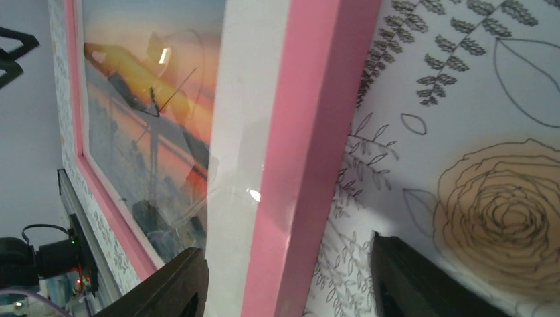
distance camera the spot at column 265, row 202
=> 0.11 m.
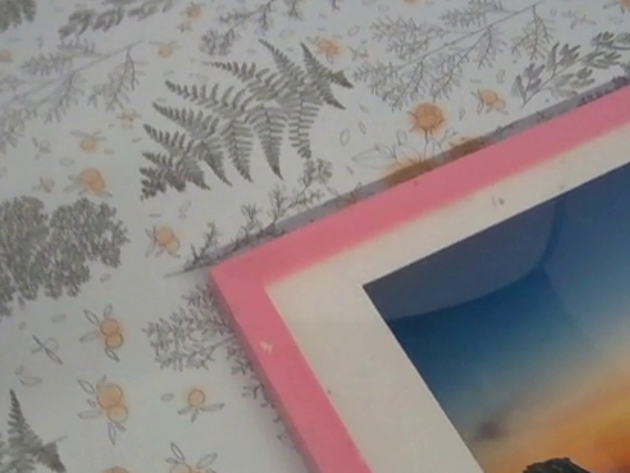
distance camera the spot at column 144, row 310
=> 0.34 m.
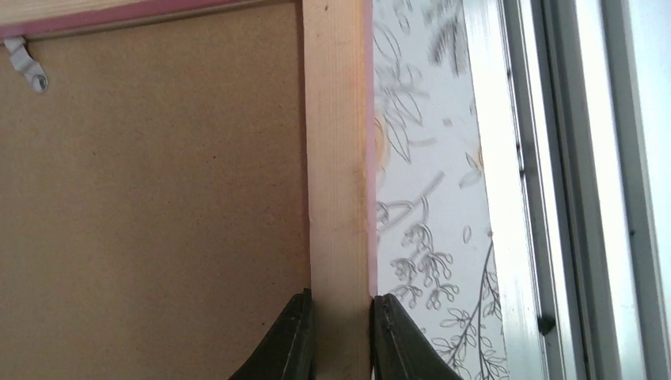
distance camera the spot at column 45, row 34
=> 0.12 m.
